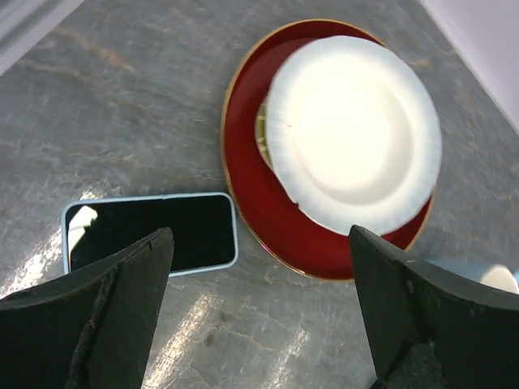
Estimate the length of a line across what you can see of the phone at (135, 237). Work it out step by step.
Real size ~ 14.8 cm
Endpoints: (62, 242), (235, 231)
Size in the image = sqrt((235 - 62)**2 + (242 - 231)**2) = 173 px
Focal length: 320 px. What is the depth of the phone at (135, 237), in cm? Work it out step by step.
Distance from the camera = focal length * real size / size in the image = 320 * 14.8 / 173 = 27.4 cm
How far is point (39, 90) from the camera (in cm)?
26.6
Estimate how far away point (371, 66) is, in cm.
33.9
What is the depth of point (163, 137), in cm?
30.6
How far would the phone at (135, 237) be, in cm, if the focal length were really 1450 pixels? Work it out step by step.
Distance from the camera = focal length * real size / size in the image = 1450 * 14.8 / 173 = 124.0 cm
